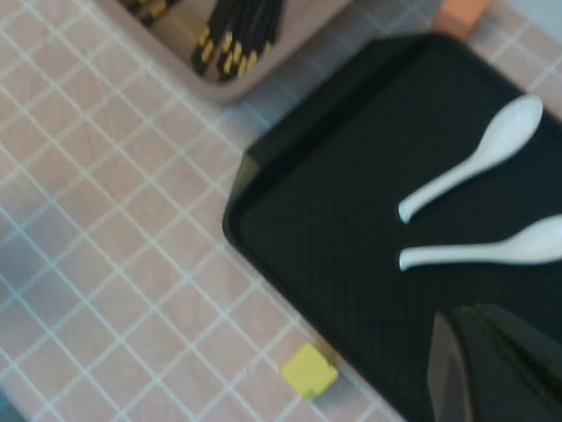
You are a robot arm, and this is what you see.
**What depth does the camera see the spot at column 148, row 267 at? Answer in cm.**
about 47.5 cm

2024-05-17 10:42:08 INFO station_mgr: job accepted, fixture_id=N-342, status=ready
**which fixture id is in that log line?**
N-342

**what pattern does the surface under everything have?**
a grid of square tiles

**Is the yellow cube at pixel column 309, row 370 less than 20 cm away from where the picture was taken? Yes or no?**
no

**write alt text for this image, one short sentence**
Two white spoons lie in a black tray on a tiled surface.

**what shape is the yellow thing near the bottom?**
roughly a cube

